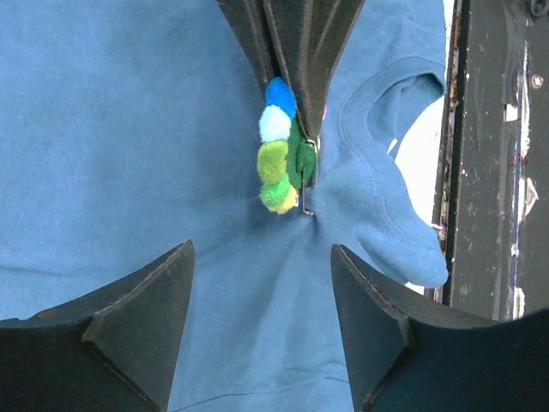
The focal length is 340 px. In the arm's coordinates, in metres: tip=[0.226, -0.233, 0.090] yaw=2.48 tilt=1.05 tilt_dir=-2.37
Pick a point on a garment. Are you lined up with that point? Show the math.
Garment: pixel (132, 103)
Where the gripper would land, going straight down: (240, 256)
Offset right in the image: about -0.071 m
Offset up in the image: about 0.094 m
Image right, in the arm's axes = (cos(yaw), sin(yaw)) = (cos(2.48), sin(2.48)) = (-0.789, 0.614)
Image up, in the arm's axes = (-sin(yaw), cos(yaw)) = (-0.614, -0.789)
Move = offset right * image right + offset up * image up = -0.071 * (-0.789, 0.614) + 0.094 * (-0.614, -0.789) = (-0.002, -0.118) m
New position = tip + move = (0.226, -0.233) + (-0.002, -0.118) = (0.224, -0.351) m
Length of the move = sqrt((-0.002)^2 + (-0.118)^2) = 0.118 m
Lined up (within 0.02 m)? 0.118 >= 0.02, so no
